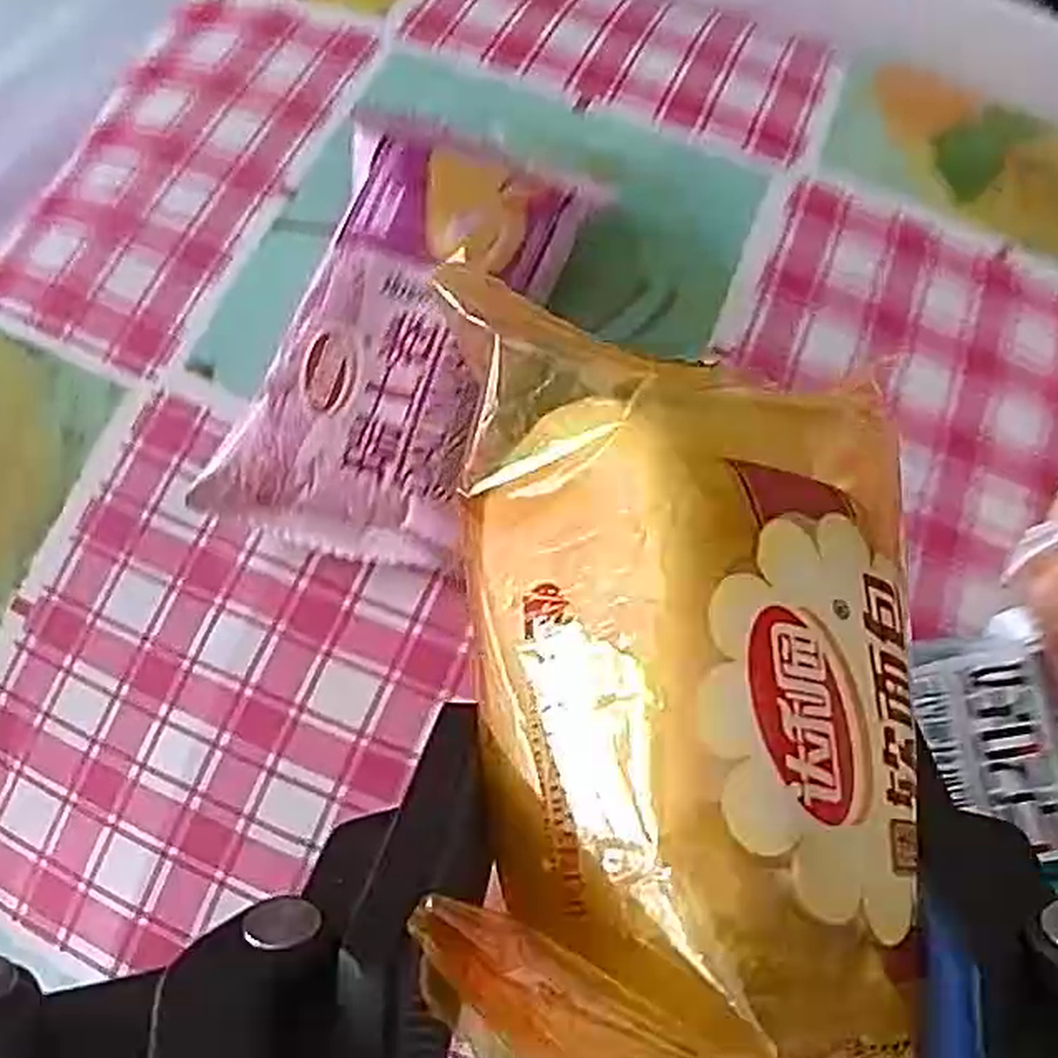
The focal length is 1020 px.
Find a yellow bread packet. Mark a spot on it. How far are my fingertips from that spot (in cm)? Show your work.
Where the fingertips would meet: pixel (665, 739), depth ≈ 13.1 cm
Yellow bread packet: pixel (693, 969), depth ≈ 8.1 cm
Forward = object depth - fingertip depth = 8.1 - 13.1 = -5.0 cm
Right of the fingertips ≈ 0.3 cm
Down from the fingertips ≈ 0.8 cm
Distance = √(forward² + right² + down²) = √((-5.0)² + 0.3² + 0.8²) = 5.1 cm
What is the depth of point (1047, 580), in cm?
20.8
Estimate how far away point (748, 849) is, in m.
0.083
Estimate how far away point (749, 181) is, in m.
0.269
